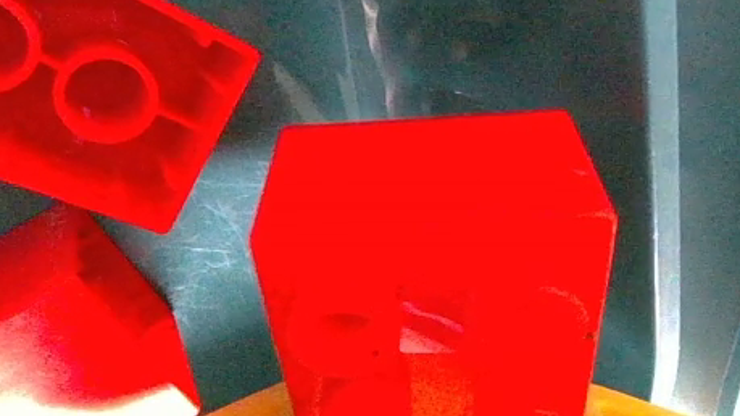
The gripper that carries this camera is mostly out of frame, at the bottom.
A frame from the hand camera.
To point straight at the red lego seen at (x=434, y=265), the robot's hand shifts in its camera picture up.
